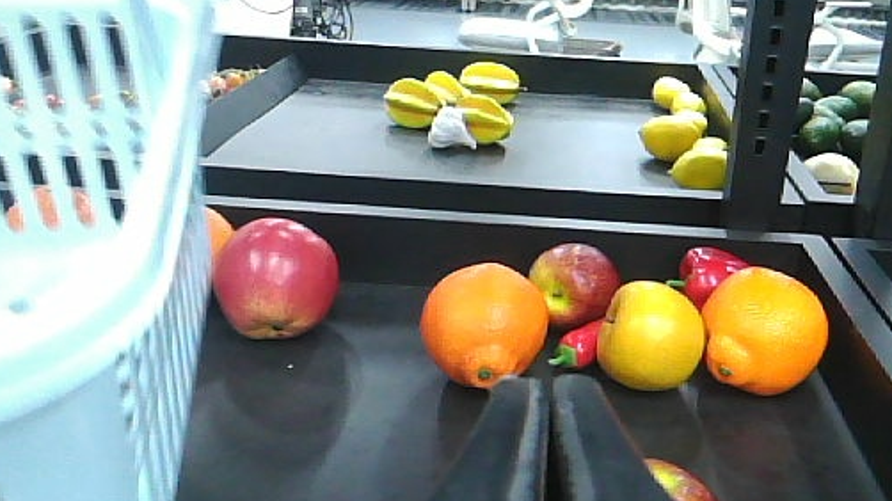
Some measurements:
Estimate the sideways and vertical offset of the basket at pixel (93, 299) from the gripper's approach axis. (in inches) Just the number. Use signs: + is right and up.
(-4.5, -1.2)
